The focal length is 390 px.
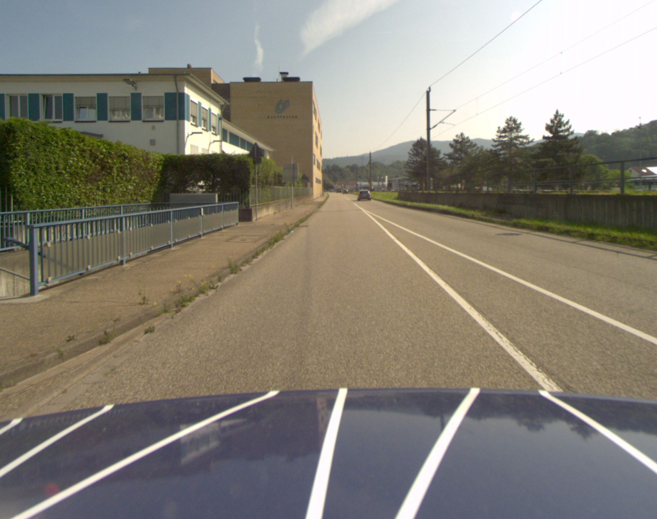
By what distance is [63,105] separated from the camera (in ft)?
90.1

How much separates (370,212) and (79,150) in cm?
1825

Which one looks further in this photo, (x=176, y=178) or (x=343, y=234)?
(x=176, y=178)

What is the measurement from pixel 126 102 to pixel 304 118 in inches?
1537

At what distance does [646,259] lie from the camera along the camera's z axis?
8163 millimetres

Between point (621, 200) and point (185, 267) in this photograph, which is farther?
point (621, 200)

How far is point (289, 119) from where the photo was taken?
58.5m

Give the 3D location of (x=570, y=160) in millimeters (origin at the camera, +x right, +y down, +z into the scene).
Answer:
(26602, -10705, 40467)

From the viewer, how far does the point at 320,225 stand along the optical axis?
18882mm

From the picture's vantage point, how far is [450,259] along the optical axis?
29.5ft

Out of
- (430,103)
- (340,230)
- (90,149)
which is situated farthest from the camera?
(430,103)

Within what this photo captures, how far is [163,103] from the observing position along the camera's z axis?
22.3m

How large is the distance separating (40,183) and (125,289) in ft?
21.4

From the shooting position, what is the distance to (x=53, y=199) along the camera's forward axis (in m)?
11.3

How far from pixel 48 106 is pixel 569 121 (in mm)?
50784

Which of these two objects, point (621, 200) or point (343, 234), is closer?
point (621, 200)

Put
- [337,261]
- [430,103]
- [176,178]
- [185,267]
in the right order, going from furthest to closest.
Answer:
[430,103], [176,178], [337,261], [185,267]

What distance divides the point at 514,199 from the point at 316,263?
1182 cm

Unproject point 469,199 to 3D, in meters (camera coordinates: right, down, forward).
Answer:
(8.34, -3.55, 22.39)

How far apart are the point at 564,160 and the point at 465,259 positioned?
4086 cm

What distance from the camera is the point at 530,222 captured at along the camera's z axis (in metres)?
14.2

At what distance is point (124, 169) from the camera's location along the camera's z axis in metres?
14.6

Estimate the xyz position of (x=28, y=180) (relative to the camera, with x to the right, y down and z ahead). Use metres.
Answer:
(-7.84, -2.10, 10.33)
